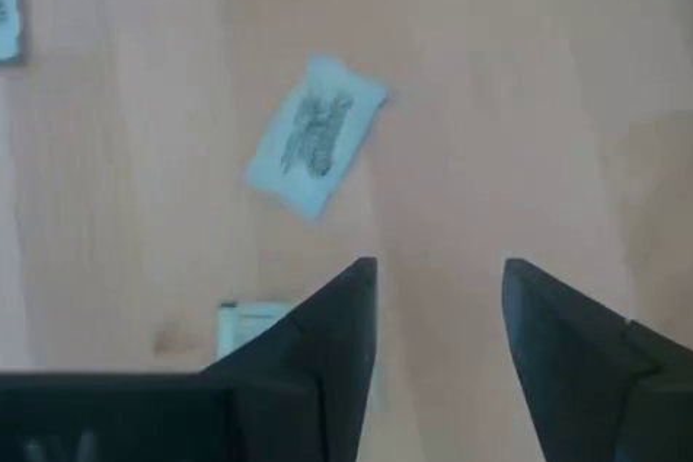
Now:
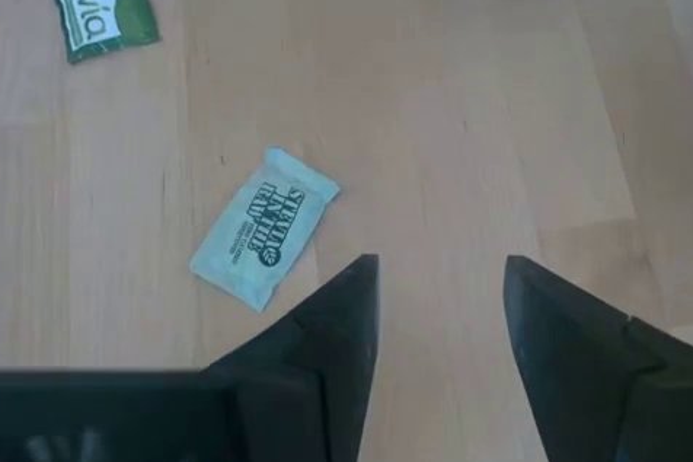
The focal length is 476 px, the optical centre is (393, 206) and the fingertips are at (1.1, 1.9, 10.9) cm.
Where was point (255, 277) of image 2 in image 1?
[307, 187]
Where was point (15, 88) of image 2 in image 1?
[56, 12]
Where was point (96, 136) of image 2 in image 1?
[141, 55]
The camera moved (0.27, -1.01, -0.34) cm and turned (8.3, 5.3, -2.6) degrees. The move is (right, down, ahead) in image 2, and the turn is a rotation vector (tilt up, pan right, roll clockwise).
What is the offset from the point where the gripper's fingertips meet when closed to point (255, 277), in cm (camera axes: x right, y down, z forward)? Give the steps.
Match in image 1: (307, 187)
Lens distortion: small
With the camera's turn undone = (307, 187) rotated by (-8.3, -5.3, 2.6) degrees = (259, 251)
Parallax in y = 251 - 277 = -26 px
Pixels from centre = 251 - 206 = 45 px
Depth = (focal length · move down - pixels from centre · move ahead) / parallax = (476 · (-1.01) - 45 · (-0.34)) / (-26) = (-480.76 - (-15.3)) / (-26) = -465.46 / (-26) = 17.9 cm
Right of the camera = (x - centre x) · depth / focal length = (255 - 393) · 17.9 / 476 = -5.2 cm
Down from the camera = (y - centre y) · depth / focal length = (277 - 206) · 17.9 / 476 = 2.7 cm
Offset = (right, down, depth) - fingertips = (-5.2, 2.7, 17.9) - (1.1, 1.9, 10.9) = (-6.3, 0.8, 7.0) cm
Would the fingertips close on that exact spot? no
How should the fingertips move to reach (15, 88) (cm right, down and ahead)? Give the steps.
Match in image 1: (56, 12)
Lens distortion: small
With the camera's turn undone = (56, 12) rotated by (-8.3, -5.3, 2.6) degrees = (13, 62)
Parallax in y = 62 - 88 = -26 px
Pixels from centre = 62 - 206 = -144 px
Depth = (focal length · move down - pixels from centre · move ahead) / parallax = (476 · (-1.01) - (-144) · (-0.34)) / (-26) = (-480.76 - 48.96) / (-26) = -529.72 / (-26) = 20.4 cm
Right of the camera ≈ -16.5 cm
Down from the camera ≈ -5.2 cm
Offset = (right, down, depth) - fingertips = (-16.5, -5.2, 20.4) - (1.1, 1.9, 10.9) = (-17.6, -7.1, 9.5) cm
Would the fingertips close on that exact spot? no
